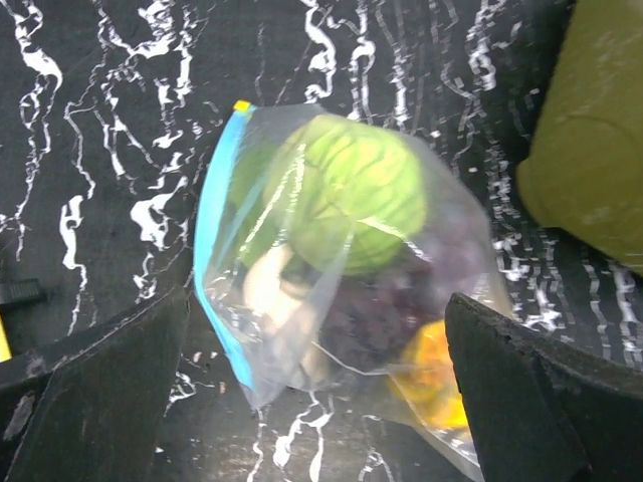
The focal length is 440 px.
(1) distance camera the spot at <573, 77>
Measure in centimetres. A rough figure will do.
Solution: 38
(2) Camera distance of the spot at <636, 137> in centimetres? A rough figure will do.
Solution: 29
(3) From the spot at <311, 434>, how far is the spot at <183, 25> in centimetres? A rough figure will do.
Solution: 34
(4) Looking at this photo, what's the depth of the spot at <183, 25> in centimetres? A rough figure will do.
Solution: 35
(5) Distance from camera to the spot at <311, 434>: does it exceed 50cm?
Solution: no
